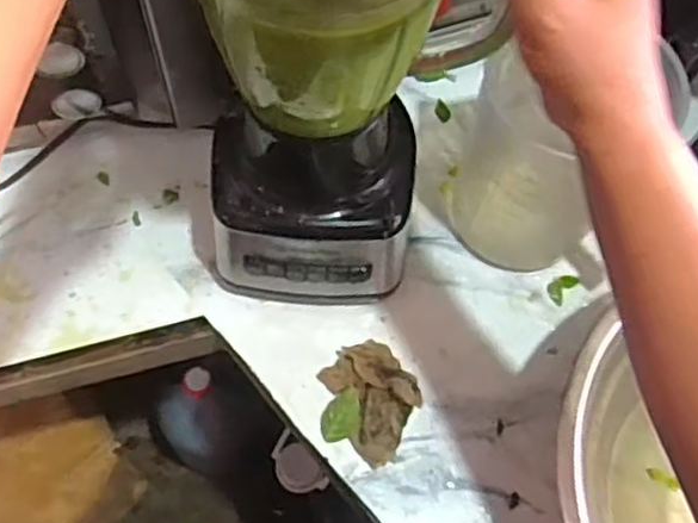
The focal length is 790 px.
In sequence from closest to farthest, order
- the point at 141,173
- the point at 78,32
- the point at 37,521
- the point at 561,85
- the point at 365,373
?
the point at 561,85
the point at 78,32
the point at 365,373
the point at 141,173
the point at 37,521

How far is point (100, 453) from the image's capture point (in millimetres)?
1010

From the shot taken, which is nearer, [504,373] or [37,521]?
[504,373]

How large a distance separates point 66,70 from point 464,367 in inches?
15.85

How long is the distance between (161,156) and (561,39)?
0.476 metres

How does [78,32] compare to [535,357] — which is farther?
[535,357]

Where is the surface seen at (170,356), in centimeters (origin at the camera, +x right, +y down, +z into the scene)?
(-15.9, 8.3, 68.7)

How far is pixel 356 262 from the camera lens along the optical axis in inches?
23.85

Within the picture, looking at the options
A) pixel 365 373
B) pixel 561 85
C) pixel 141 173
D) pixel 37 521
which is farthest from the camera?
pixel 37 521

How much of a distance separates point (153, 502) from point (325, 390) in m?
0.719

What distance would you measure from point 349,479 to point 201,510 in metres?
0.716

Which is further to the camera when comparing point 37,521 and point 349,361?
point 37,521

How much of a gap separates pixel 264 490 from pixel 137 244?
1.691ft

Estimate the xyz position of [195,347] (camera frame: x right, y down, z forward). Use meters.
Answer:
(-0.137, 0.075, 0.687)

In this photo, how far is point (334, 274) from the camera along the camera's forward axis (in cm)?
61.3

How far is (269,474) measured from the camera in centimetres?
107.3

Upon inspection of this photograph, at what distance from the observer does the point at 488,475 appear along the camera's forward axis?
24.89 inches

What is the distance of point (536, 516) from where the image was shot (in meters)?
0.621

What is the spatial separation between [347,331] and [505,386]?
0.132 meters

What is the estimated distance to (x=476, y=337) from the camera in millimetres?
677

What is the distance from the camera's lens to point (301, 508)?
3.517 feet

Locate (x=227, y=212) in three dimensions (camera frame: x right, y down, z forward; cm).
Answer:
(-9.3, -3.7, 58.4)

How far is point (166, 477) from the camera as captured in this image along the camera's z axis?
1250 millimetres
